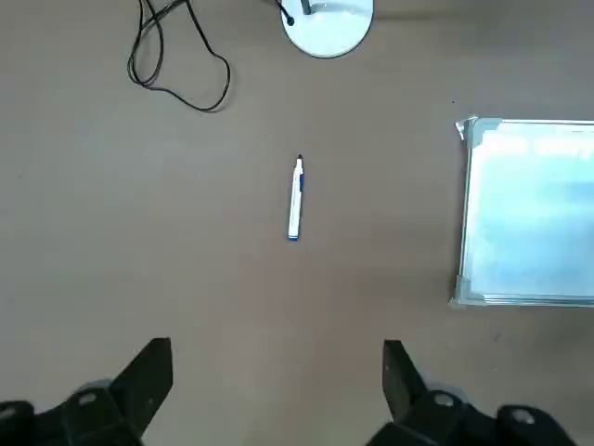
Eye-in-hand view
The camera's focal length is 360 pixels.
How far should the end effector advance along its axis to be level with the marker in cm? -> Estimated 43.3 centimetres.
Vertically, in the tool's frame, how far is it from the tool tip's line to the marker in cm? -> It's 4.3 centimetres up.
